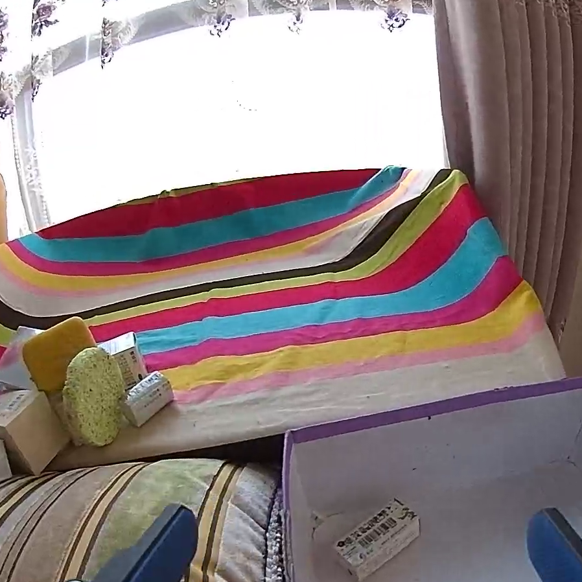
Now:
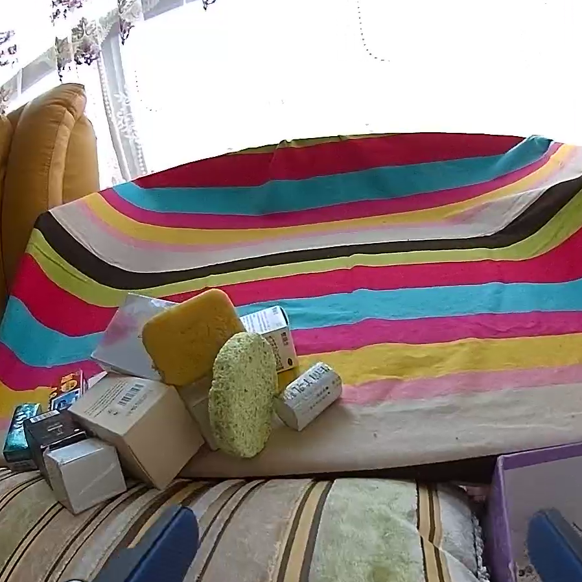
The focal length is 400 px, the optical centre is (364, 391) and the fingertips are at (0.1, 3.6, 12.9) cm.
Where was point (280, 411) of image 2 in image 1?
[125, 412]
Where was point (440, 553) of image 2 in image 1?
[223, 502]
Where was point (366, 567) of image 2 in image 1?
[152, 503]
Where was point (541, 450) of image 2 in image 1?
[325, 424]
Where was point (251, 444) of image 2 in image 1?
[99, 435]
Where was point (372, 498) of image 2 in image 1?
[179, 467]
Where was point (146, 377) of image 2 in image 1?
[27, 389]
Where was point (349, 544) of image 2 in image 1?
[146, 491]
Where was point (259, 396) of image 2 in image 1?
[105, 397]
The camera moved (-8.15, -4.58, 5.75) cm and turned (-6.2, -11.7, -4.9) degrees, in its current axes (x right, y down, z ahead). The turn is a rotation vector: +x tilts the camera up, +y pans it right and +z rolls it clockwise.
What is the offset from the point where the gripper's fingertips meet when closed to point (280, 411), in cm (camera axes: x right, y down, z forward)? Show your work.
Match in image 1: (125, 412)
Lens distortion: large, but it mostly cancels out here
Corrected for the turn = (125, 412) rotated by (6.2, 11.7, 4.9) degrees = (225, 353)
Shift in y = 353 − 411 = -58 px
Pixels from centre = 353 − 391 = -38 px
Depth = (focal length × move down − pixels from centre × move ahead) / shift = (400 × (-4.58) − (-38) × 5.75) / (-58) = (-1832 − (-218.5)) / (-58) = -1613.5 / (-58) = 27.8 cm
Right of the camera = (x − centre x) × depth / focal length = (280 − 364) × 27.8 / 400 = -5.8 cm
Down from the camera = (y − centre y) × depth / focal length = (411 − 391) × 27.8 / 400 = 1.4 cm
From the fingertips = (right, down, depth) − fingertips = (-5.8, 1.4, 27.8) − (0.1, 3.6, 12.9) = (-5.9, -2.2, 14.9) cm
Between the fingers? no
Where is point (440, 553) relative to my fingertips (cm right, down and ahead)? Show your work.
Match in image 1: (223, 502)
Lens distortion: too large to triangulate
Depth ≈ 19.0 cm
Right of the camera ≈ 3.9 cm
Down from the camera ≈ 8.3 cm
From the fingertips = (right, down, depth) − fingertips = (3.9, 8.3, 19.0) − (0.1, 3.6, 12.9) = (3.8, 4.7, 6.1) cm
Between the fingers? no
